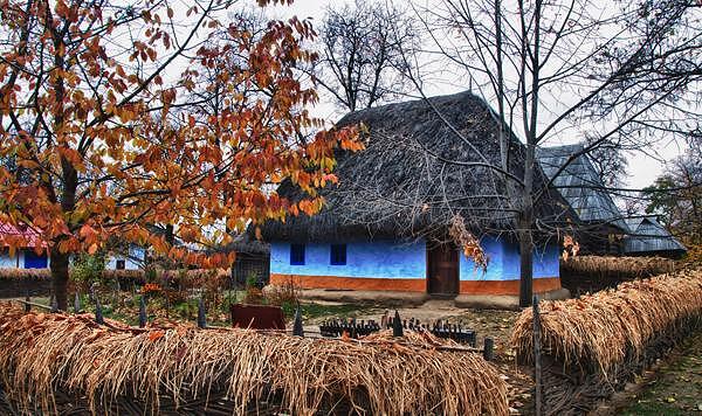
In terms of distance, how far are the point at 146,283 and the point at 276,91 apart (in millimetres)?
14179

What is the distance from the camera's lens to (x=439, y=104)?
18641mm

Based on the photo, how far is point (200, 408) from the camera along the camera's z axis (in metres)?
3.34

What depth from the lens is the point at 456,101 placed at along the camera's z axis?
18.5m

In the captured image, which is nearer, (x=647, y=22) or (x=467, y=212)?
(x=647, y=22)

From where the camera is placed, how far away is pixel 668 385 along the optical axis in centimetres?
743

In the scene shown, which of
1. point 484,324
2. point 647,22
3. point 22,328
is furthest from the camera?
point 484,324

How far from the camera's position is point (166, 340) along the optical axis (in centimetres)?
355

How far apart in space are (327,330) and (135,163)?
175 inches

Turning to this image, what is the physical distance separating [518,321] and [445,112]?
44.4 feet

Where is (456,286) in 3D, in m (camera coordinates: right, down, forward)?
(2.95, 2.20, 16.05)

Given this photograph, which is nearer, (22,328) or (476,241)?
(22,328)

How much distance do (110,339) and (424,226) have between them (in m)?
11.4

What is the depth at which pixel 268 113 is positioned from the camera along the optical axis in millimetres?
5270

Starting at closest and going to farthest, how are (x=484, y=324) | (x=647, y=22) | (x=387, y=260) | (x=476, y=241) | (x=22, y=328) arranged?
(x=22, y=328) → (x=647, y=22) → (x=476, y=241) → (x=484, y=324) → (x=387, y=260)

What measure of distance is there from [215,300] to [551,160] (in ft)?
49.3

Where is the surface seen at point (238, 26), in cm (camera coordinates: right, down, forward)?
(-105, -169, 536)

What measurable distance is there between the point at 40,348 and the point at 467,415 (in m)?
2.83

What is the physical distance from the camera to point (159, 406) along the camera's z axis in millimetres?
3396

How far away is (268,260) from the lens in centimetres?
2481

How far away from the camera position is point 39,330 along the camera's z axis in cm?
413

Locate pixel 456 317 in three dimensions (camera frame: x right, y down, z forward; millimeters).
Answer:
(2411, 2490, 13094)

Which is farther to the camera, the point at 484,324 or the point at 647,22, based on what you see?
the point at 484,324
